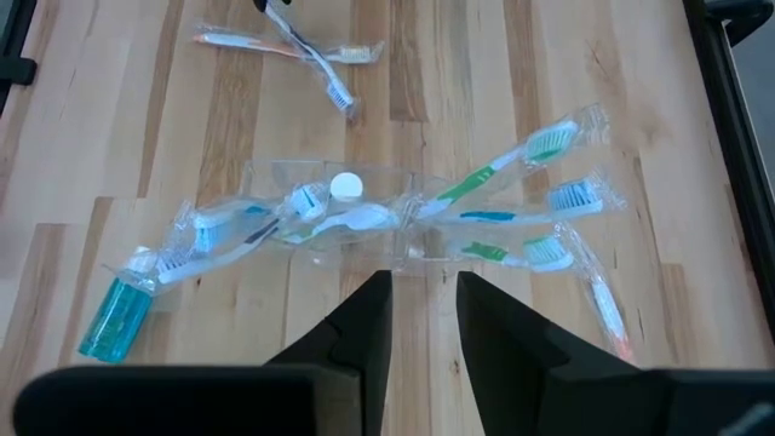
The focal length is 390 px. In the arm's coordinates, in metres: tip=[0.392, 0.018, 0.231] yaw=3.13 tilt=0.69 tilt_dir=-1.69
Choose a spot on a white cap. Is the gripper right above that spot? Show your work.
White cap: pixel (345, 183)
Spot straight below the gripper: (376, 330)
Error right in the picture: about -0.028 m
Error up in the picture: about 0.094 m
Picture right, in the arm's axes = (cos(yaw), sin(yaw)) = (cos(3.13), sin(3.13)) = (-1.000, 0.012)
Picture up, in the arm's axes = (-sin(yaw), cos(yaw)) = (-0.012, -1.000)
Move = error right * picture right + error up * picture up = -0.028 * (-1.000, 0.012) + 0.094 * (-0.012, -1.000) = (0.027, -0.094) m
New position = tip + move = (0.392, 0.018) + (0.027, -0.094) = (0.419, -0.076) m
Length of the move = sqrt(0.027^2 + (-0.094)^2) = 0.098 m
Lined up (within 0.02 m)? 0.098 >= 0.02, so no
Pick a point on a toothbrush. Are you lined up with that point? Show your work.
Toothbrush: pixel (547, 144)
Spot straight below the gripper: (376, 330)
Error right in the picture: about 0.079 m
Error up in the picture: about 0.085 m
Picture right, in the arm's axes = (cos(yaw), sin(yaw)) = (cos(3.13), sin(3.13)) = (-1.000, 0.012)
Picture up, in the arm's axes = (-sin(yaw), cos(yaw)) = (-0.012, -1.000)
Move = error right * picture right + error up * picture up = 0.079 * (-1.000, 0.012) + 0.085 * (-0.012, -1.000) = (-0.080, -0.084) m
New position = tip + move = (0.392, 0.018) + (-0.080, -0.084) = (0.312, -0.066) m
Length of the move = sqrt((-0.080)^2 + (-0.084)^2) = 0.116 m
Lined up (within 0.02 m)? 0.116 >= 0.02, so no
